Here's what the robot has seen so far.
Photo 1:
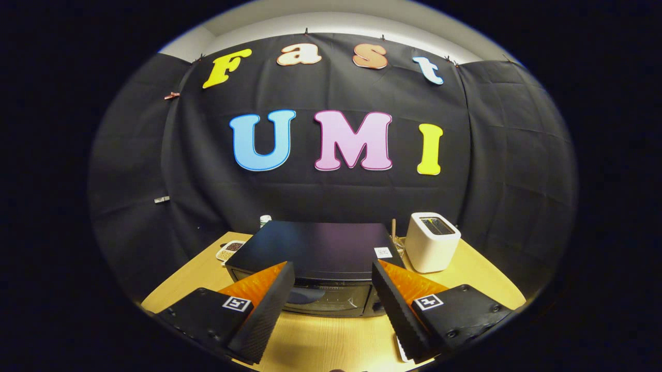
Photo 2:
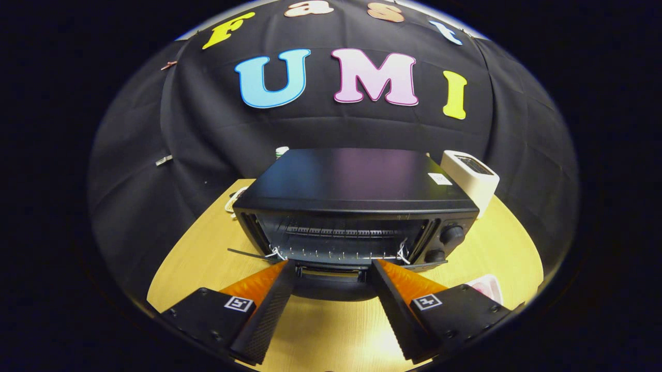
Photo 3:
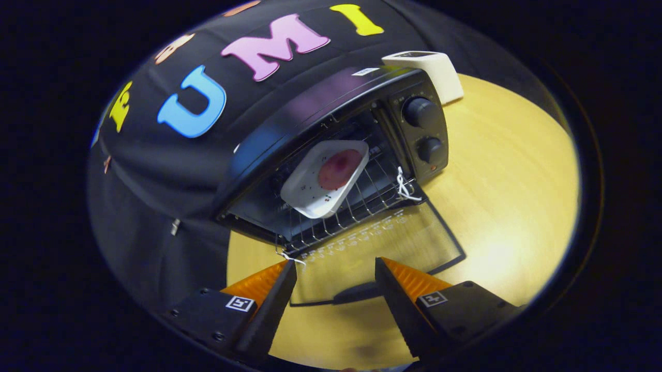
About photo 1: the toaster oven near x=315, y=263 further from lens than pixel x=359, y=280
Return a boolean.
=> true
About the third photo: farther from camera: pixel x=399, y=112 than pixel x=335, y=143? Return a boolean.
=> false
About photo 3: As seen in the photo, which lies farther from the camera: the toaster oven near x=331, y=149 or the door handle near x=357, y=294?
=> The toaster oven sits farther back.
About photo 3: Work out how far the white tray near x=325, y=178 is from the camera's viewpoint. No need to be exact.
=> I'd estimate 10 inches.
